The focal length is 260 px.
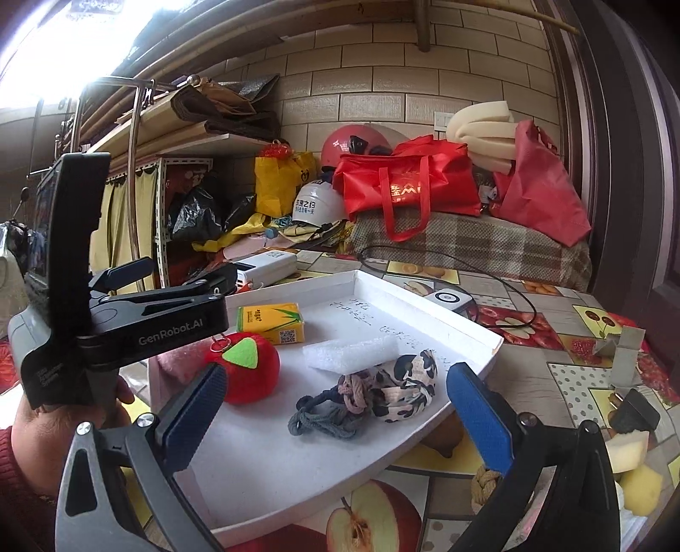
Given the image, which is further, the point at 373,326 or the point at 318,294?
the point at 318,294

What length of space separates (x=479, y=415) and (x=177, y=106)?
2.838 feet

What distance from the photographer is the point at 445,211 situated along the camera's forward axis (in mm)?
635

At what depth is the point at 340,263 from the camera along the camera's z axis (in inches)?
22.90

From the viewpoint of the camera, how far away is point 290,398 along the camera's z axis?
0.685 feet

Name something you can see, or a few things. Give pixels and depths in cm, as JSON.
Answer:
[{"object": "fruit-print tablecloth", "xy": [553, 339], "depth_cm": 29.1}, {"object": "patterned cloth scrunchie", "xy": [407, 377], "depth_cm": 18.8}, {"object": "white shallow tray", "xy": [475, 336], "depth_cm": 25.3}, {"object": "yellow tissue pack", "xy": [272, 322], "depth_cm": 27.2}, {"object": "red plush apple", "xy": [250, 374], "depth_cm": 18.4}, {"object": "white foam block", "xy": [353, 352], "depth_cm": 19.0}]

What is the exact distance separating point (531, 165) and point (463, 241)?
300 mm

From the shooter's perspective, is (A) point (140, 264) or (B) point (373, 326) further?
(B) point (373, 326)

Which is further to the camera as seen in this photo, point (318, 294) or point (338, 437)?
point (318, 294)

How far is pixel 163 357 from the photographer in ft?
0.62

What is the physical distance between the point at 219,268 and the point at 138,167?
1.11 m

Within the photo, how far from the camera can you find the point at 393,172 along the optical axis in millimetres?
649

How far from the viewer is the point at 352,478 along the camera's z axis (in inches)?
4.47

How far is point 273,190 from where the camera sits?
2.754ft

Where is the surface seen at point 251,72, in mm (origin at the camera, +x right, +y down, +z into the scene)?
(-434, -1094, 938)

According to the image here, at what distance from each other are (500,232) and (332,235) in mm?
498

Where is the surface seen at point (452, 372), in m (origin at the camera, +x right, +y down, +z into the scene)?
(0.051, 0.037, 0.103)

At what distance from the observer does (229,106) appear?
2.424 ft
